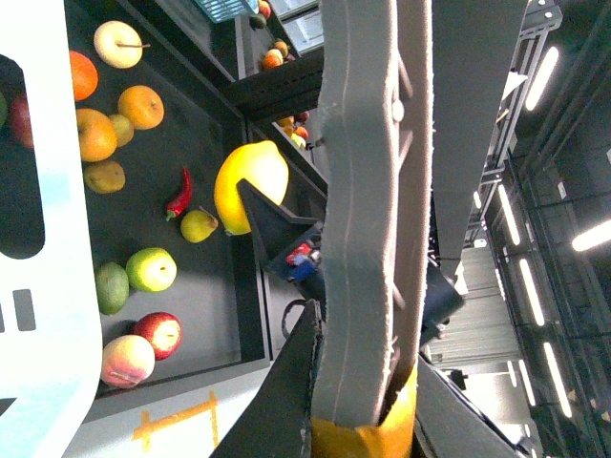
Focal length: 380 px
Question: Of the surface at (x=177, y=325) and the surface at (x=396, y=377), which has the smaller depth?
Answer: The surface at (x=396, y=377).

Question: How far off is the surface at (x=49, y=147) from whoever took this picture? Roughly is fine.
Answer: The surface at (x=49, y=147) sits about 8 inches away.

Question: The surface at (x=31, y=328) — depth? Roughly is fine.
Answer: I'd estimate 8 inches.

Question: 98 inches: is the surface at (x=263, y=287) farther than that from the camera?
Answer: no

